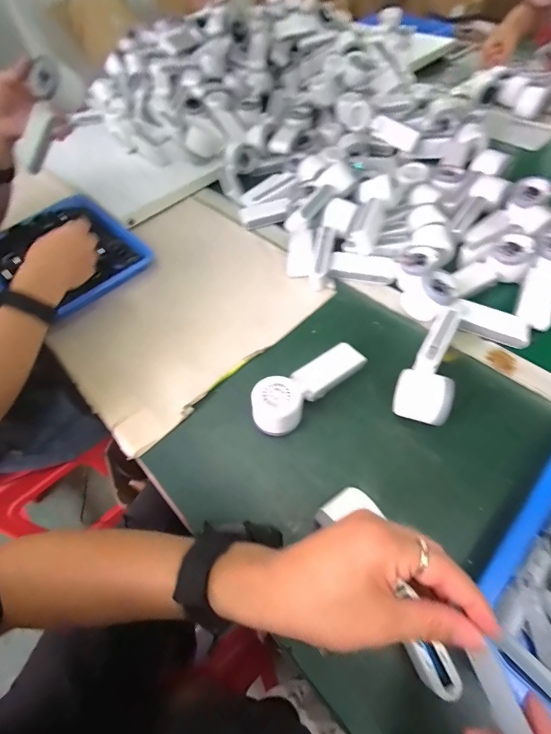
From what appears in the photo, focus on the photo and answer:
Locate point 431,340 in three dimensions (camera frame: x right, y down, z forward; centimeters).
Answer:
(19.9, -3.4, 45.1)

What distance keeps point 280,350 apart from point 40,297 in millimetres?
337

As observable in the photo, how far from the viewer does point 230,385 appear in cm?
49.7

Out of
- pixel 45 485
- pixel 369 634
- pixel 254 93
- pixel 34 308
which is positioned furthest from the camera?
pixel 254 93

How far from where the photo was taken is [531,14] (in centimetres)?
111.8

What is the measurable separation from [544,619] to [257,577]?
0.268m

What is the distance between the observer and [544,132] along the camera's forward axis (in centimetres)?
83.9

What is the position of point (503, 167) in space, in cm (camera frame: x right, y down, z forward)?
(42.4, -37.1, 65.4)

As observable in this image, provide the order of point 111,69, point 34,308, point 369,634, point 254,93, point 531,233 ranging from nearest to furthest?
point 369,634, point 34,308, point 531,233, point 254,93, point 111,69

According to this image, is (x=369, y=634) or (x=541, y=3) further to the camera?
(x=541, y=3)

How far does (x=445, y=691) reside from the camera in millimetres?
269

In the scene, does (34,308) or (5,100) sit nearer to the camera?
(34,308)

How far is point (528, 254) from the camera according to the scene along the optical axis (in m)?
0.526

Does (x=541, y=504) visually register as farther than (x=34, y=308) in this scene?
No

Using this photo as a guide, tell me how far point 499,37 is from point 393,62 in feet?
1.110

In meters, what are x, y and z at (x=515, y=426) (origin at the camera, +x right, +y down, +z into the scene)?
(0.280, 0.069, 0.411)

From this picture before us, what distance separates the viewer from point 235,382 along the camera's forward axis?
49.8 cm

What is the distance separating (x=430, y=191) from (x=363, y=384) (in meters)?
0.408

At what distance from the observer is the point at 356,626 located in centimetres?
20.9

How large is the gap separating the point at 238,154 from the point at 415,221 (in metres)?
0.427

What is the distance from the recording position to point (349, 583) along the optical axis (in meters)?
0.210

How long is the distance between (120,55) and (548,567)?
1.418 metres

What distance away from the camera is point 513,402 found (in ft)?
1.419
